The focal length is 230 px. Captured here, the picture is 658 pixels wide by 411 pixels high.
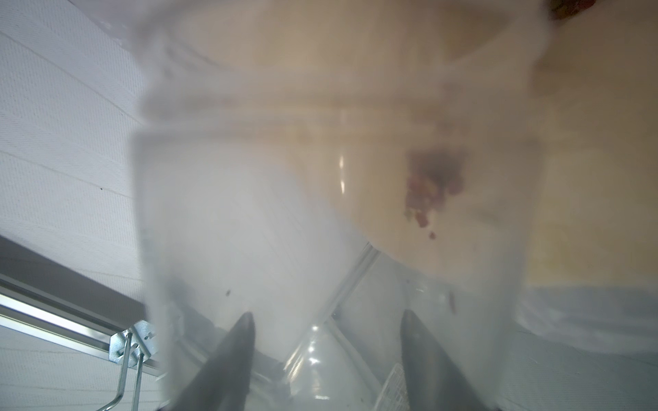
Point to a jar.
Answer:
[320,170]

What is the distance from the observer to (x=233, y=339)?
86 millimetres

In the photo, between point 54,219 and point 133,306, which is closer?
point 54,219

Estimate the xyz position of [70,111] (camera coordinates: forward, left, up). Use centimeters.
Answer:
(29.0, 32.1, 10.3)

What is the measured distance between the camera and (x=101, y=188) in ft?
1.045

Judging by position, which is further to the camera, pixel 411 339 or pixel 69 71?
pixel 69 71

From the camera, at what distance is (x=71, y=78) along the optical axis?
0.285 metres

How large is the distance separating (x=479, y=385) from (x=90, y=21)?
2.280 ft

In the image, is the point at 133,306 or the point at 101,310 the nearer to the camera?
the point at 101,310

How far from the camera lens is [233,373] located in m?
0.076

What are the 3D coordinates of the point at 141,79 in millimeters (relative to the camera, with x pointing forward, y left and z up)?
(320, 256, 155)

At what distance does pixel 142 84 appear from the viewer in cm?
32.1

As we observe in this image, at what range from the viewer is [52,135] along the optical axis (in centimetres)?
28.5

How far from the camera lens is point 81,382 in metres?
0.347

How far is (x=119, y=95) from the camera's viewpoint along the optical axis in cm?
31.1

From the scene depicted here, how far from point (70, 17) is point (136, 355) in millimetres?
412

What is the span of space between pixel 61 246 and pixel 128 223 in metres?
0.074

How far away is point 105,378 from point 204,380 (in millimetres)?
481
